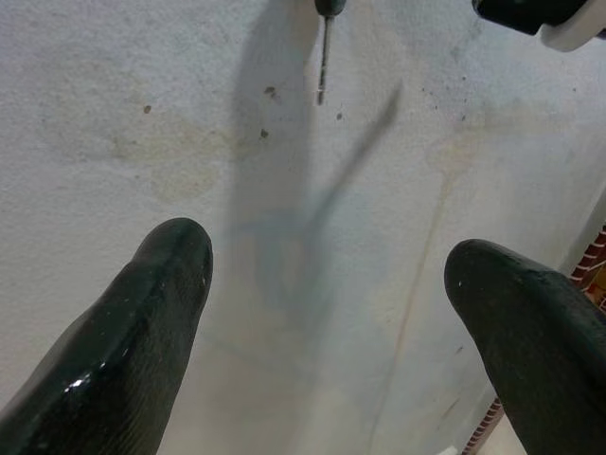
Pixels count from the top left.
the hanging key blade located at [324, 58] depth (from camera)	23.4 centimeters
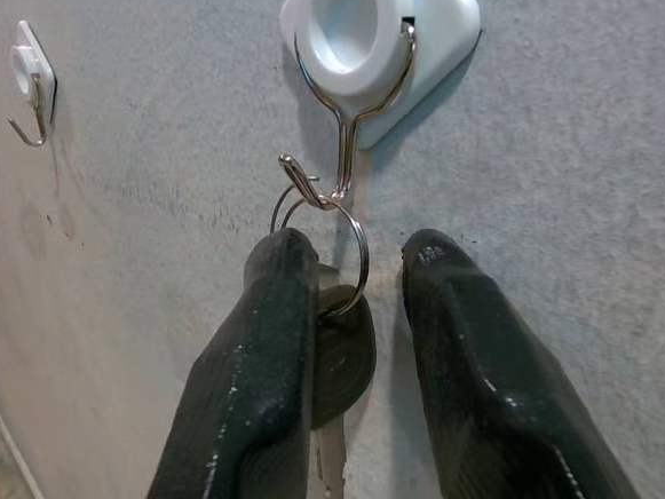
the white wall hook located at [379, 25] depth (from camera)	9.3 centimeters
